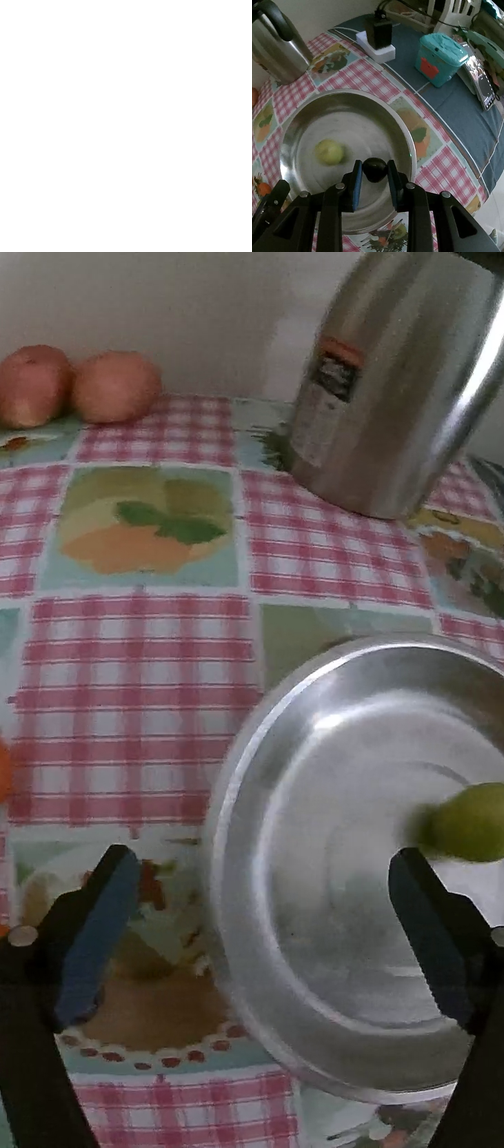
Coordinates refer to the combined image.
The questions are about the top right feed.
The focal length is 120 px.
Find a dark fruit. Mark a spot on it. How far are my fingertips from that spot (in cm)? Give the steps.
Where the fingertips would meet: at (374, 165), depth: about 12.9 cm
Dark fruit: at (374, 171), depth: about 11.5 cm
Ahead = object depth - fingertip depth = 11.5 - 12.9 = -1.4 cm
Right of the fingertips: about 0.0 cm
Down from the fingertips: about 0.2 cm
Distance = sqrt(ahead^2 + right^2 + down^2) = sqrt((-1.4)^2 + 0.0^2 + 0.2^2) = 1.4 cm
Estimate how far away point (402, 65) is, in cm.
21.9
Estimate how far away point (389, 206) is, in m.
0.15
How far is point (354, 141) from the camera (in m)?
0.19
